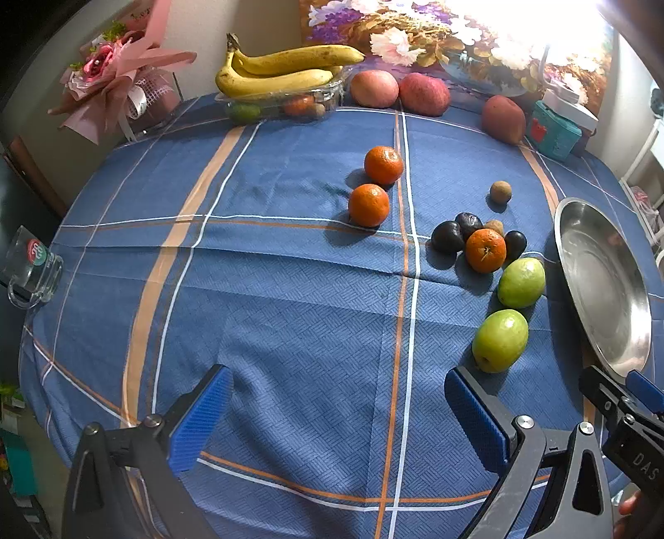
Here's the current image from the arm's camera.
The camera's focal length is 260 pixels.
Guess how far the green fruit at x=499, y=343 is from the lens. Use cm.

~14.0 cm

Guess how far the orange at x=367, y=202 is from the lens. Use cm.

~19.1 cm

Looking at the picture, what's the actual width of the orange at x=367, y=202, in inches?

~1.3 in

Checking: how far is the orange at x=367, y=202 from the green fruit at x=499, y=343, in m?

~0.141 m

